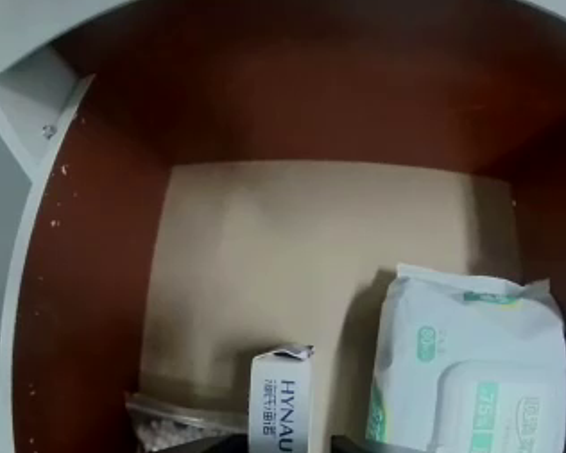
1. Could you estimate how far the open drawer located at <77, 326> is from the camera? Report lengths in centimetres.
About 11.9cm from the camera.
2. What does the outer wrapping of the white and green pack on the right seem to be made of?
Soft, flexible plastic film
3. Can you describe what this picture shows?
Seen from above, a compartment with reddish-brown sides and a beige base holds a small white carton, a white and green soft pack, and a clear bag of small pale pieces.
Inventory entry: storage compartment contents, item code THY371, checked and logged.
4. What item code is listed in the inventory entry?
The item code listed is THY371.
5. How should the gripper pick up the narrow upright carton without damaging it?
Close gently on its two opposite sides and lift it straight up, so the thin carton isn't crushed.
